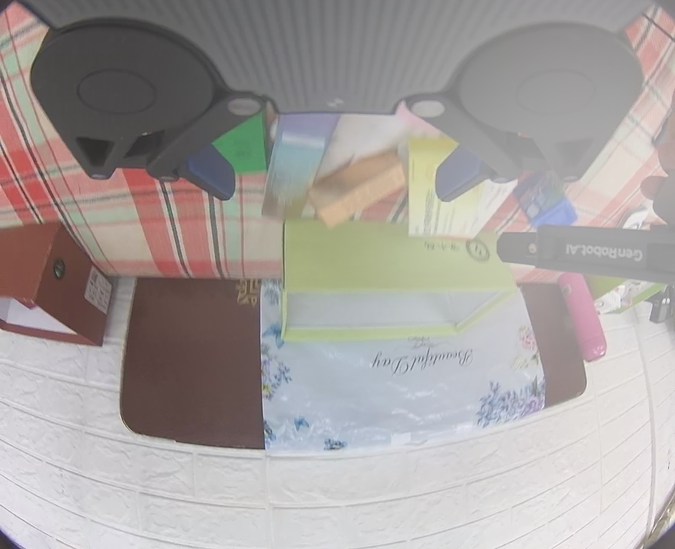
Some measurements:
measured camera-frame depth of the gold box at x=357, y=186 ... 24.2cm
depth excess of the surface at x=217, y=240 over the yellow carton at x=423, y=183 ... 11.0cm
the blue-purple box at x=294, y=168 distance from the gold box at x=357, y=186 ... 5.2cm
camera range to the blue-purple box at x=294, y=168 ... 23.9cm
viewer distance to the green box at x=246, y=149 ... 23.2cm
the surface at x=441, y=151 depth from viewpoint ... 21.4cm
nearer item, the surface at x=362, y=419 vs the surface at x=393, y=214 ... The surface at x=393, y=214
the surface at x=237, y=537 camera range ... 30.5cm
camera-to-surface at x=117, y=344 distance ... 39.7cm
